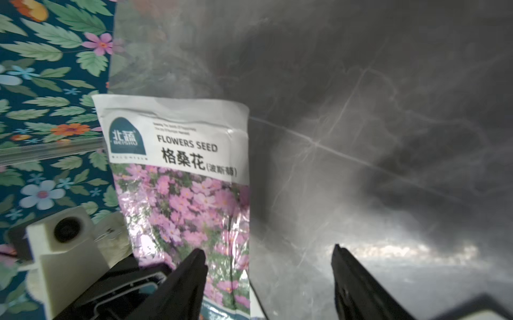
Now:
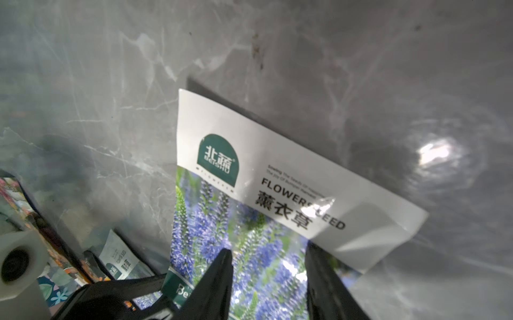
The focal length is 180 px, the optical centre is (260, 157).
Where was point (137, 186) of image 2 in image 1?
[307, 279]
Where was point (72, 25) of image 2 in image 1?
[316, 167]
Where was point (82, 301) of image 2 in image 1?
moved
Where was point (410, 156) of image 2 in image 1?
out of view
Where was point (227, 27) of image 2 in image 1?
out of view
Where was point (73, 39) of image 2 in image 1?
[310, 173]
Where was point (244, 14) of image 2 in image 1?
out of view
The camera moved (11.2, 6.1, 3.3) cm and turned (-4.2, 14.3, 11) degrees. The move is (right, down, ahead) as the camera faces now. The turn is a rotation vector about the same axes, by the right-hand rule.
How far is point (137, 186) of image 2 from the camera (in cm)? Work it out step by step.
In image 1: (307, 279)
Lens distortion: small, but non-square pixels can throw off triangulation
Estimated depth ≈ 13.8 cm
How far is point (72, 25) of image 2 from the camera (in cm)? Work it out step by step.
In image 1: (316, 167)
Lens distortion: small, but non-square pixels can throw off triangulation
Estimated depth ≈ 10.0 cm
